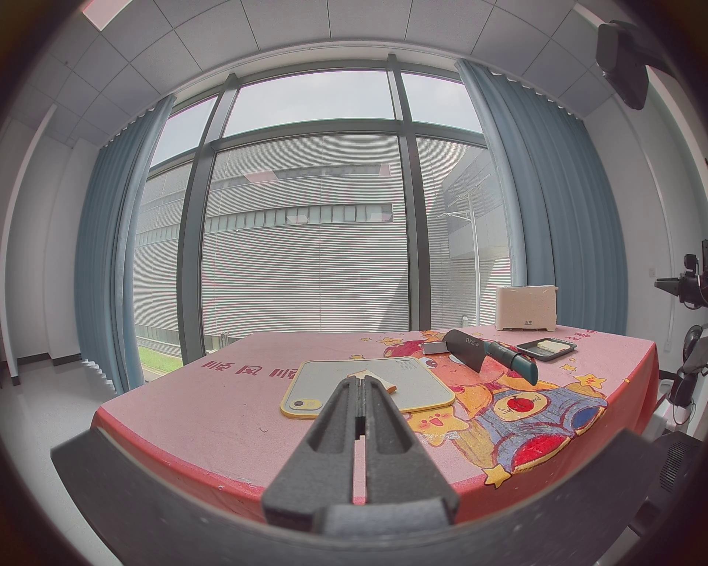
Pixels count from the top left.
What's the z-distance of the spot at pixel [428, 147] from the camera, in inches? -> Roughly 41.3 inches from the viewpoint.
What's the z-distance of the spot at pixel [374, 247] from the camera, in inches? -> Roughly 42.1 inches from the viewpoint.
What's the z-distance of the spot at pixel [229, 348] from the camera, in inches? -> Roughly 18.5 inches from the viewpoint.
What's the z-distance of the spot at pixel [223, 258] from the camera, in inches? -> Roughly 43.4 inches from the viewpoint.
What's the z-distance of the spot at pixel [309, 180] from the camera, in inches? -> Roughly 42.8 inches from the viewpoint.
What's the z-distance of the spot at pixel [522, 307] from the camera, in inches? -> Roughly 21.2 inches from the viewpoint.
